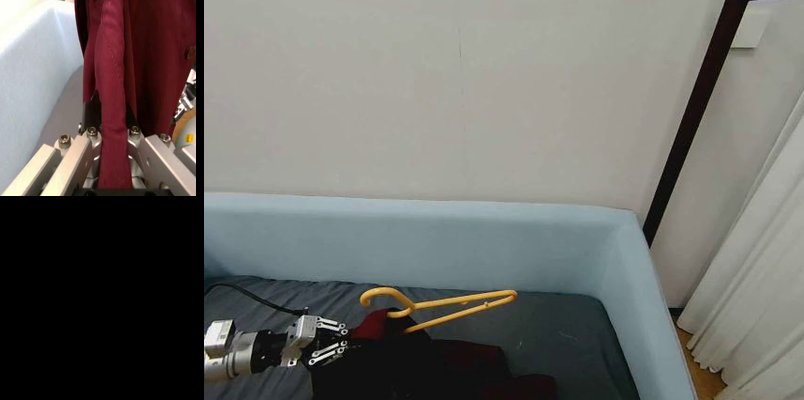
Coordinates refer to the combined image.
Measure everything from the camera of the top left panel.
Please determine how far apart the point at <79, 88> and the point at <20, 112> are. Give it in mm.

Approximately 355 millimetres

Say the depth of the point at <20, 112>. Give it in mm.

Approximately 610 millimetres

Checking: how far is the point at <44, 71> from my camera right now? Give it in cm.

Approximately 74.3 centimetres

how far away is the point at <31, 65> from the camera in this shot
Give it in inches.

Approximately 25.9 inches

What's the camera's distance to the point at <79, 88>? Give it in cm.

Approximately 84.9 centimetres

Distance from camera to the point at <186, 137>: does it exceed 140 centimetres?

Nope

